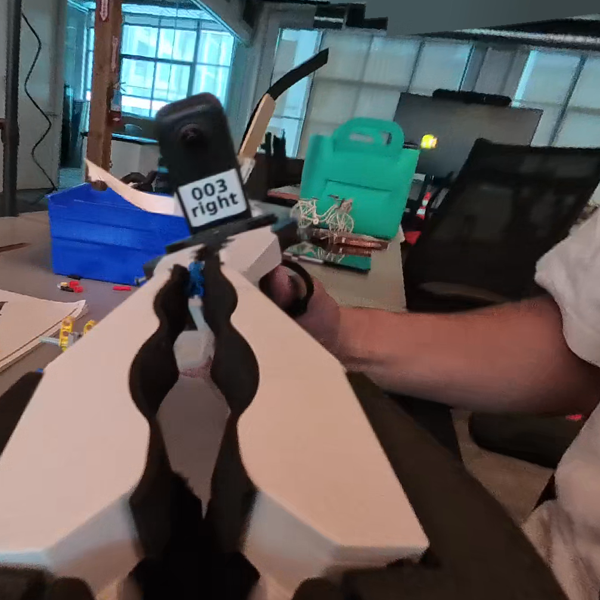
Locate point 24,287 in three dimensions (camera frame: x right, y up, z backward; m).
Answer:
(-0.329, 0.015, -0.520)

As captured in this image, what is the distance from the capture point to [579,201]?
48.58 inches

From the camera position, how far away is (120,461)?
0.233 feet

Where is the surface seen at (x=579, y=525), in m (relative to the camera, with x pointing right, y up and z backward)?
(0.158, -0.135, -0.315)

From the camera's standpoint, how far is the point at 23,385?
0.270ft

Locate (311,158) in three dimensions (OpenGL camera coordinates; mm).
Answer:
(14, 422, -1539)

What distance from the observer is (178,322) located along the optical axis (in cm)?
11.8

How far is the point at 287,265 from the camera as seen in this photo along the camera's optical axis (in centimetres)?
26.7

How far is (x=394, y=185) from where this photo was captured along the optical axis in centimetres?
150.4

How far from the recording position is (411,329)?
0.39 meters

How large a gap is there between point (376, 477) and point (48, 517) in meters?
0.05

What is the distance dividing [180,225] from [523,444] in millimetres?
429

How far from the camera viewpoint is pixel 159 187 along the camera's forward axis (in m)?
1.01

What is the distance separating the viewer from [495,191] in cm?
146.1
